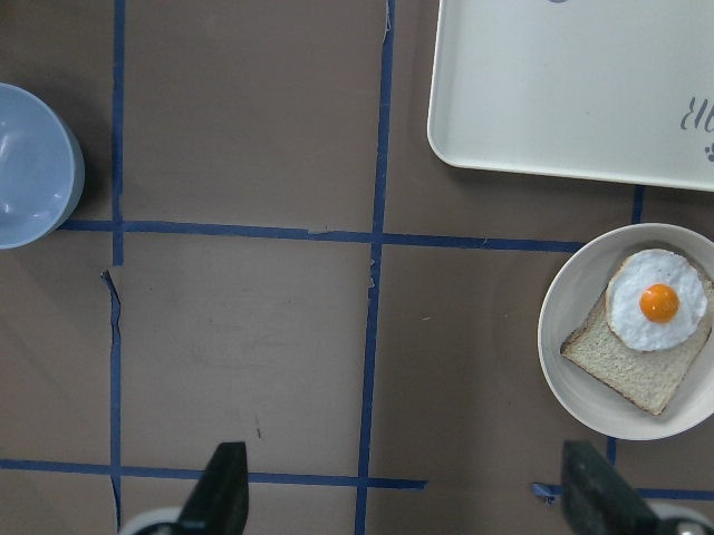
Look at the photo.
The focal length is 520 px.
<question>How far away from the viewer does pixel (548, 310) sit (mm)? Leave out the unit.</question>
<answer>469</answer>
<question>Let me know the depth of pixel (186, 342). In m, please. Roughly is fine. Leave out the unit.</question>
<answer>0.49</answer>
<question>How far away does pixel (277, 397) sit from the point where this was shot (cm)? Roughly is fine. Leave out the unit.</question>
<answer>50</answer>
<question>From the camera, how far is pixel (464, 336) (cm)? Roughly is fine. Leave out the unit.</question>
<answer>49</answer>
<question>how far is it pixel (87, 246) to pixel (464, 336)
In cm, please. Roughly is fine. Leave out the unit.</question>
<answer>36</answer>
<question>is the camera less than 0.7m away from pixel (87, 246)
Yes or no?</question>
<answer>yes</answer>
